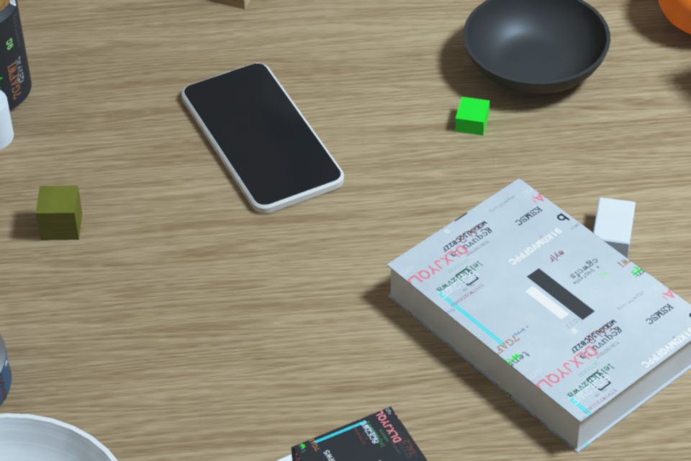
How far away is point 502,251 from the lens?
4.576ft

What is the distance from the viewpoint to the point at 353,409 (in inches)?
52.82

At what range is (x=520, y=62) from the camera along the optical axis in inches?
62.07

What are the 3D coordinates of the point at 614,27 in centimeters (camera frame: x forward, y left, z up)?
(160.9, -21.4, 16.2)

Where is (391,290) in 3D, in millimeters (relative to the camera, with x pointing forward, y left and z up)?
(1407, -32, -42)

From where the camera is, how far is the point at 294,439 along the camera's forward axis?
1325 millimetres

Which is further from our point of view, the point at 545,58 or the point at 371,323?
the point at 545,58

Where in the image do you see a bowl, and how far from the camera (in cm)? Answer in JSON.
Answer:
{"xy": [536, 43], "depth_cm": 159.2}

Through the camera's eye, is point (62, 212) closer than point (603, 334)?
No

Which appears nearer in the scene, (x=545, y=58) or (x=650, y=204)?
(x=650, y=204)

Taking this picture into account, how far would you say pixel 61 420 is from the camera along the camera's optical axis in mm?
1341

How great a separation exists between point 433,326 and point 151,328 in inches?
7.68

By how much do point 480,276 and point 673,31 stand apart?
34.0cm

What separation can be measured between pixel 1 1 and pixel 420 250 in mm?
366

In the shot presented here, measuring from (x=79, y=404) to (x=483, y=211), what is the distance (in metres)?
0.31

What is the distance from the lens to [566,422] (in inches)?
51.45

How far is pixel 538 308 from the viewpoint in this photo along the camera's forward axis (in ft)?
4.45

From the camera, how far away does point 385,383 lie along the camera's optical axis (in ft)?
4.45
